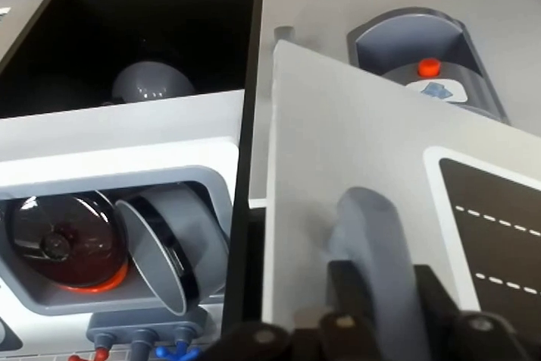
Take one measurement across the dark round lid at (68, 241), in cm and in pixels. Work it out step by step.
Actual span ≈ 11.0 cm
Edge pixels: (12, 246), (125, 236)
Span in the image = √((125 - 12)² + (246 - 236)²) = 113 px
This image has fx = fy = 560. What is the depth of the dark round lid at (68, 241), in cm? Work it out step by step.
Distance from the camera = focal length · actual span / span in the image = 560 · 11.0 / 113 = 54.5 cm
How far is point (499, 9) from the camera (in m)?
0.553
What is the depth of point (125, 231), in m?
0.548
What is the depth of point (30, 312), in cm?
61.2
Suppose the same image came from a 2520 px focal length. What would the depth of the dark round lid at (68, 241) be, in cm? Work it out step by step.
Distance from the camera = focal length · actual span / span in the image = 2520 · 11.0 / 113 = 245.3 cm
